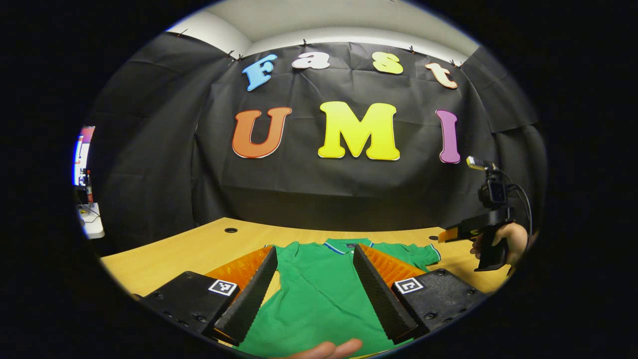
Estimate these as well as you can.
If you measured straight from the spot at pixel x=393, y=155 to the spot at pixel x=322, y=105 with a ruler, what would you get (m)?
I get 0.397 meters.
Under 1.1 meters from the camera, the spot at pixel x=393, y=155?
yes
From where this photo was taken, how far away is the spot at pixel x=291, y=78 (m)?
Its depth is about 0.679 meters.
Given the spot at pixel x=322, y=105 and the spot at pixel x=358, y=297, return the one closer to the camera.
It looks like the spot at pixel x=358, y=297 is nearer.
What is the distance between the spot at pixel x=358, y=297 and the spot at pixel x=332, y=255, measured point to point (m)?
About 0.190 meters.
